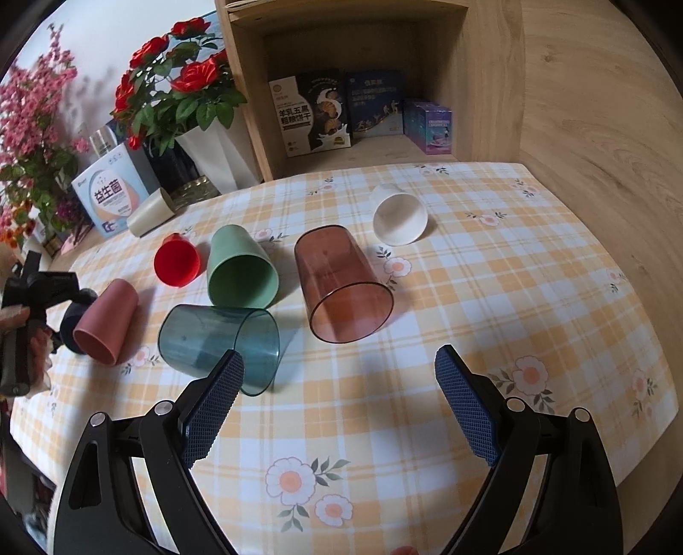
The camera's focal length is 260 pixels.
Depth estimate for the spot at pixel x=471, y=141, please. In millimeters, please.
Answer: Somewhere near 434 millimeters.
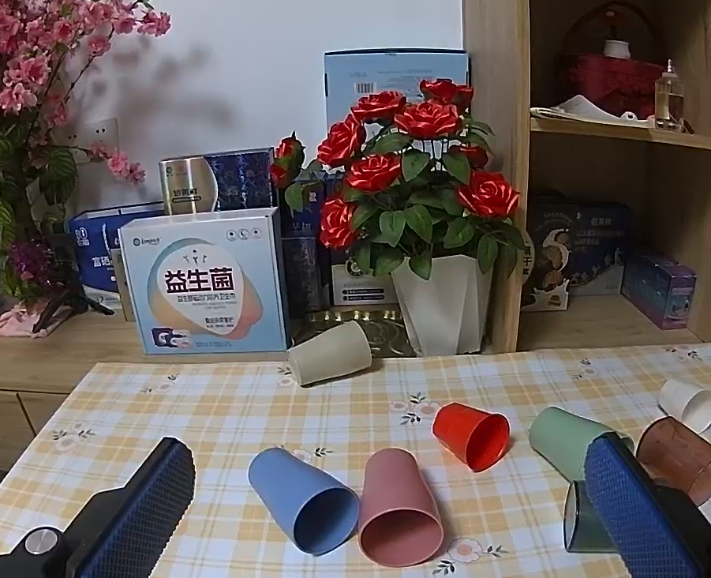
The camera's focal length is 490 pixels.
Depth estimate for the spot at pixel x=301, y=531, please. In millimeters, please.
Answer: Somewhere near 411 millimeters.
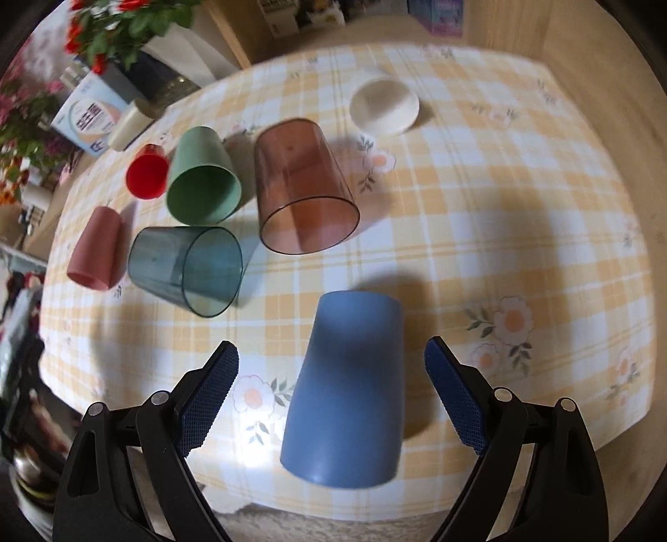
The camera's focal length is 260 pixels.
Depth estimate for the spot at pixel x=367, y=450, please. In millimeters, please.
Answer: Somewhere near 101 millimeters.
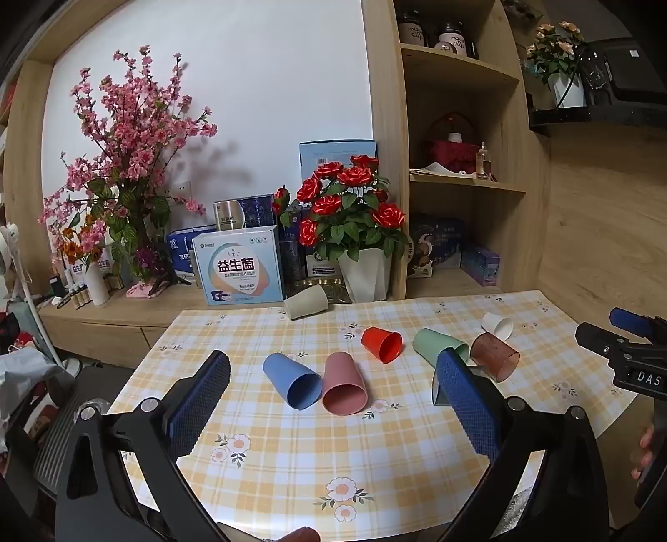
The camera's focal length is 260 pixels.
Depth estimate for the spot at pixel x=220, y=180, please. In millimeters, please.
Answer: Somewhere near 935 millimeters.
